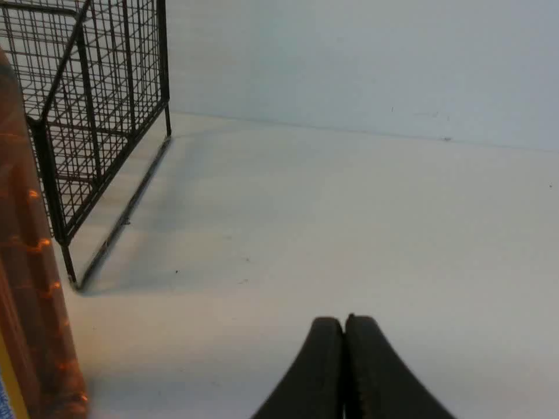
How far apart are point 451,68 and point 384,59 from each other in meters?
0.070

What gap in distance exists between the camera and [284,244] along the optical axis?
1.356 ft

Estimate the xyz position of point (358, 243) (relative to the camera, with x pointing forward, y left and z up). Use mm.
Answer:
(418, -64, -27)

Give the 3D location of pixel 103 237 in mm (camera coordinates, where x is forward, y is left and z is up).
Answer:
(410, 131, -21)

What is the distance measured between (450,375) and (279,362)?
10.4 centimetres

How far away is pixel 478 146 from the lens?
22.43 inches

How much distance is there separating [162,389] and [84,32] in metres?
0.211

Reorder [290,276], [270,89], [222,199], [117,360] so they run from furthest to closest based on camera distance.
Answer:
[270,89]
[222,199]
[290,276]
[117,360]

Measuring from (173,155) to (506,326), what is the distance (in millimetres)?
338

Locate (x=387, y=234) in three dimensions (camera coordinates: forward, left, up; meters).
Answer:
(0.429, -0.089, -0.020)

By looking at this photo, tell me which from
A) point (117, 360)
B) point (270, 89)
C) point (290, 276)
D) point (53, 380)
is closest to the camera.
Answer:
point (53, 380)

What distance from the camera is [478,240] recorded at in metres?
0.427

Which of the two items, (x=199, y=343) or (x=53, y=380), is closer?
(x=53, y=380)

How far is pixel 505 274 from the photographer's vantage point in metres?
0.391

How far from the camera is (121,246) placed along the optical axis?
402mm

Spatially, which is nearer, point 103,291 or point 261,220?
point 103,291

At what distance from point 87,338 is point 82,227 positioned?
11.7 centimetres

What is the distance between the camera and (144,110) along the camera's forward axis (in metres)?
0.494

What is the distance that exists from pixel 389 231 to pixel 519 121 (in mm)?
234

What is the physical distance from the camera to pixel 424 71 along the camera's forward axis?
1.761 ft

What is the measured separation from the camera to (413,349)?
326 millimetres

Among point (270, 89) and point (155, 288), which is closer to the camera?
point (155, 288)

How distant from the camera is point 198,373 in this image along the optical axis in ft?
1.007
